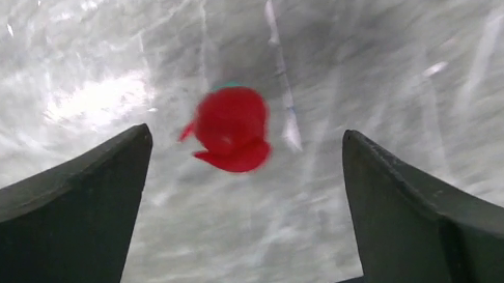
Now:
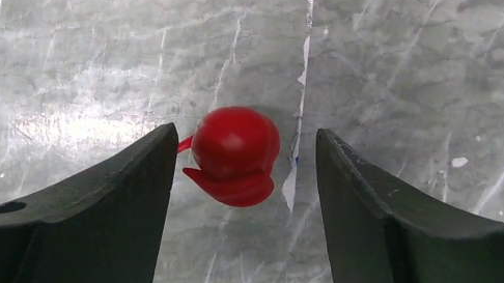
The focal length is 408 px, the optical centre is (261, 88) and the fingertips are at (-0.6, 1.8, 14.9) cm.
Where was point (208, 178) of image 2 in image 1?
[216, 156]
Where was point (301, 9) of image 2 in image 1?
out of view
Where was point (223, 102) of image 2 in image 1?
[212, 80]
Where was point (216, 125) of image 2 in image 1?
[208, 114]
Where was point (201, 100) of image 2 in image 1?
[192, 84]
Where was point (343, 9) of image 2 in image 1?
out of view
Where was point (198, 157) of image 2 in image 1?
[202, 141]
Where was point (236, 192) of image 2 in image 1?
[242, 162]
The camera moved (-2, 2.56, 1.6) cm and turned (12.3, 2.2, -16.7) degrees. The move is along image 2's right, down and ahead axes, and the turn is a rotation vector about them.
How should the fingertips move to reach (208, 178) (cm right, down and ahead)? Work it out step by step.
Same point in image 1: (216, 156)
Lens distortion: small
With the camera's turn undone = (216, 156) rotated by (-12.3, -2.2, 16.7) degrees = (165, 231)
Shift in y = 231 − 178 = 53 px
Pixels from centre = 231 − 88 = 143 px
Depth = (focal length × move down − pixels from centre × move ahead) / shift = (408 × 2.56 − 143 × 1.6) / 53 = (1044.48 − 228.8) / 53 = 815.68 / 53 = 15.4 cm
Right of the camera = (x − centre x) × depth / focal length = (208 − 261) × 15.4 / 408 = -2.0 cm
Down from the camera = (y − centre y) × depth / focal length = (178 − 88) × 15.4 / 408 = 3.4 cm
Offset = (right, down, depth) − fingertips = (-2.0, 3.4, 15.4) − (-0.6, 1.8, 14.9) = (-1.4, 1.6, 0.5) cm
Between the fingers? maybe
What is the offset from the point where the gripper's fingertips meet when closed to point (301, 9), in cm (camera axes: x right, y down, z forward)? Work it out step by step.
Same point in image 1: out of view, so can't triangulate
Depth ≈ 18.9 cm
Right of the camera = (x − centre x) × depth / focal length = (301 − 261) × 18.9 / 408 = 1.9 cm
Down from the camera = (y − centre y) × depth / focal length = (9 − 88) × 18.9 / 408 = -3.7 cm
Offset = (right, down, depth) − fingertips = (1.9, -3.7, 18.9) − (-0.6, 1.8, 14.9) = (2.5, -5.5, 4.0) cm
Between the fingers? no
